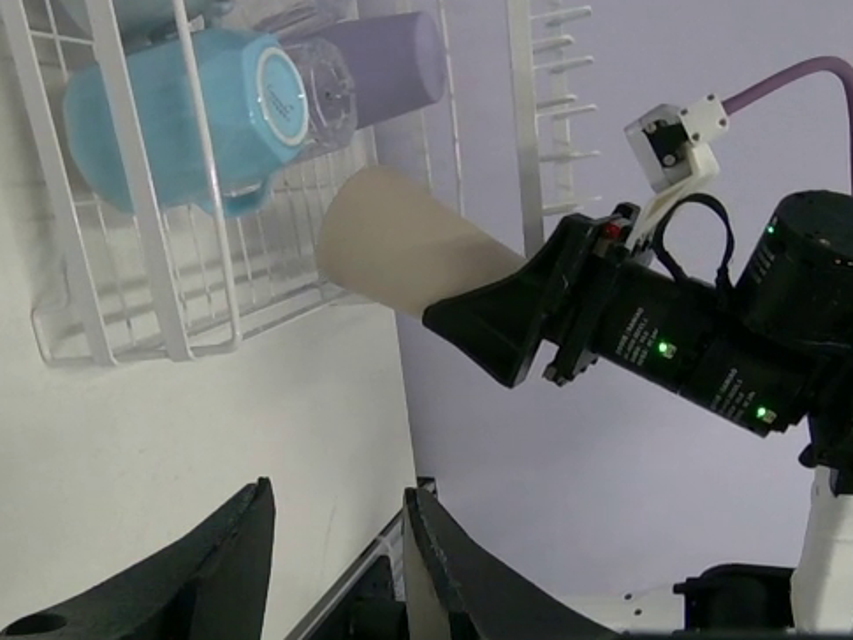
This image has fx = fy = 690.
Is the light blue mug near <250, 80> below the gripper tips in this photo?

No

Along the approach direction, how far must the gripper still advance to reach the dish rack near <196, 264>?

0.338 m

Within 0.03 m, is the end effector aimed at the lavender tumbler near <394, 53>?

No

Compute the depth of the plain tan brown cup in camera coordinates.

0.435 m

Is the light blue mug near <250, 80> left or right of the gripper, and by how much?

Left 0.051 m

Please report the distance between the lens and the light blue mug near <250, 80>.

0.326 m

